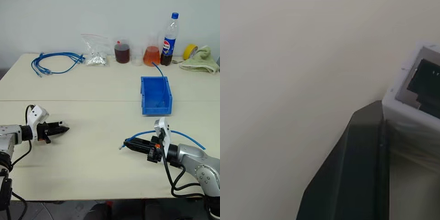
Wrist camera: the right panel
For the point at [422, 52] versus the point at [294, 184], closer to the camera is the point at [422, 52].
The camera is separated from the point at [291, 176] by 0.100 m.
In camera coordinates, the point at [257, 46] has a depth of 0.116 m.
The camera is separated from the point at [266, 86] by 0.110 m.
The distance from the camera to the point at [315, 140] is 0.102 m.
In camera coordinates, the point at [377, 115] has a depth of 0.084 m.
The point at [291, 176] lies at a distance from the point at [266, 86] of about 0.028 m.
